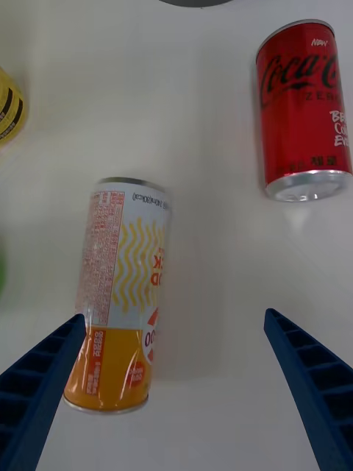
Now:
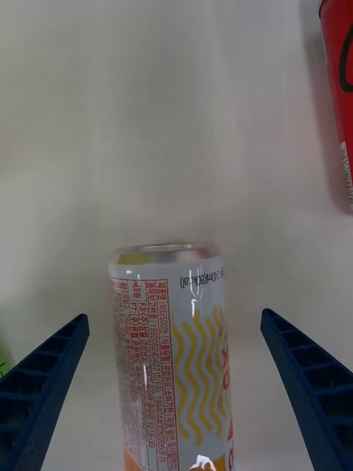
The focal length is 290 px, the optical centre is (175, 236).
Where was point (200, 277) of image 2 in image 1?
[147, 197]
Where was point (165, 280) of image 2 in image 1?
[123, 193]
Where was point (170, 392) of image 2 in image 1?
[112, 267]
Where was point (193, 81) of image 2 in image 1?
[177, 97]
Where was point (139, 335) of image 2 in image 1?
[99, 227]
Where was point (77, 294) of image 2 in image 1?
[67, 225]
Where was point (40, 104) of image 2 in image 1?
[73, 97]
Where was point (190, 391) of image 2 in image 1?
[126, 270]
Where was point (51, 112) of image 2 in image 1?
[79, 103]
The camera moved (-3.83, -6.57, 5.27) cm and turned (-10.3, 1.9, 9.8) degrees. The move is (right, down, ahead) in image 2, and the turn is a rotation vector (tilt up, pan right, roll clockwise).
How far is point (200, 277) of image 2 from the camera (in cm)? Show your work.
In image 1: (147, 197)
Lens distortion: small
Without the rotation = (147, 197) rotated by (10.3, -1.9, -9.8) degrees = (125, 149)
Disparity in y = 149 − 277 = -128 px
Pixels from centre = 149 − 236 = -87 px
Depth = (focal length × move down − pixels from centre × move ahead) / disparity = (290 × (-6.57) − (-87) × 5.27) / (-128) = (-1905.3 − (-458.49)) / (-128) = -1446.81 / (-128) = 11.3 cm
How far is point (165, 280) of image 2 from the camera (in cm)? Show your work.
In image 1: (123, 193)
Lens distortion: small
Without the rotation = (123, 193) rotated by (10.3, -1.9, -9.8) degrees = (99, 148)
Disparity in y = 148 − 280 = -132 px
Pixels from centre = 148 − 236 = -88 px
Depth = (focal length × move down − pixels from centre × move ahead) / disparity = (290 × (-6.57) − (-88) × 5.27) / (-132) = (-1905.3 − (-463.76)) / (-132) = -1441.54 / (-132) = 10.9 cm
